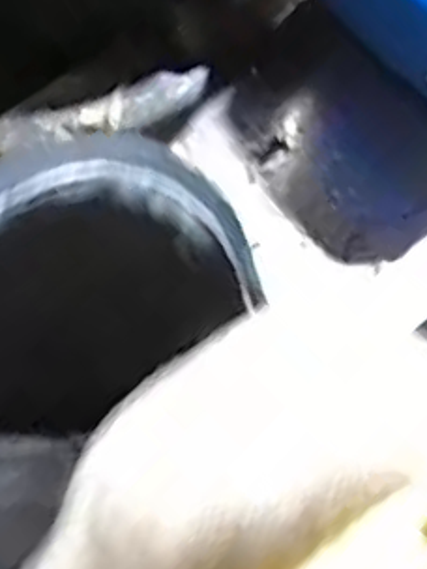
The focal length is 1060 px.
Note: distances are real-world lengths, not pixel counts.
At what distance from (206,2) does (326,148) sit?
0.09 meters

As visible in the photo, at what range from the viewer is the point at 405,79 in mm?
506

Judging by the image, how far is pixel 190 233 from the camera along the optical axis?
331mm

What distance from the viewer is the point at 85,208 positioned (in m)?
0.31

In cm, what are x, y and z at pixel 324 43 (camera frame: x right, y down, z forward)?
(5.6, -12.1, 52.3)

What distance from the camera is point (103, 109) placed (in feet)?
1.72

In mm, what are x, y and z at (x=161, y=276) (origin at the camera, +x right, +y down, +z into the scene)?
(-15, -3, 325)

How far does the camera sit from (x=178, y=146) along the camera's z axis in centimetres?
51.5

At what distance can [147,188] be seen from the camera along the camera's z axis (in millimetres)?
319

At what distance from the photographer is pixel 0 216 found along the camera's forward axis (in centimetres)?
29.8

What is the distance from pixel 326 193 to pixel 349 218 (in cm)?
1.7

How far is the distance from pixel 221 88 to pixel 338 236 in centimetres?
10.6

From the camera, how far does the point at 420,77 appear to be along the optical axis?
491 mm

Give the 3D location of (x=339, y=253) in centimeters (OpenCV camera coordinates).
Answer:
(5.7, -1.4, 47.5)

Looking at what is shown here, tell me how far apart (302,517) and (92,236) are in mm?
158

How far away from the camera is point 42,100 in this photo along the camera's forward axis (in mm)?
532
